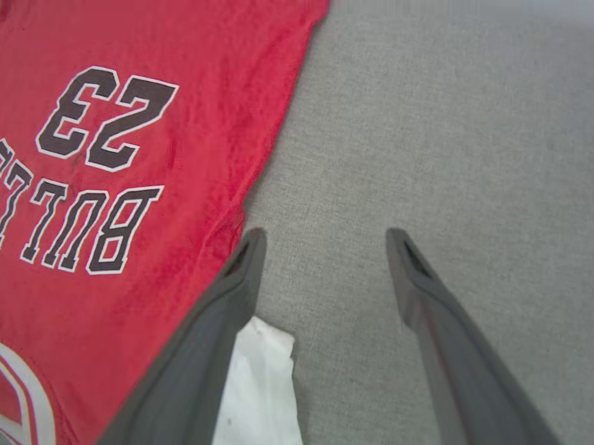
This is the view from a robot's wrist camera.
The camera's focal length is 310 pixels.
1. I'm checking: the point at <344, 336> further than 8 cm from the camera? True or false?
True
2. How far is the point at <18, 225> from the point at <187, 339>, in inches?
That's roughly 9.7 in.
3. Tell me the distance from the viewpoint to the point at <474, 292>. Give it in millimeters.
The point at <474, 292> sits about 189 mm away.
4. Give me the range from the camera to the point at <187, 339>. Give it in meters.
The point at <187, 339> sits about 0.068 m away.
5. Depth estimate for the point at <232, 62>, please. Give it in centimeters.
24.7 cm or so.
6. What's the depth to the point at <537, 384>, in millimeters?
I'd say 175 mm.
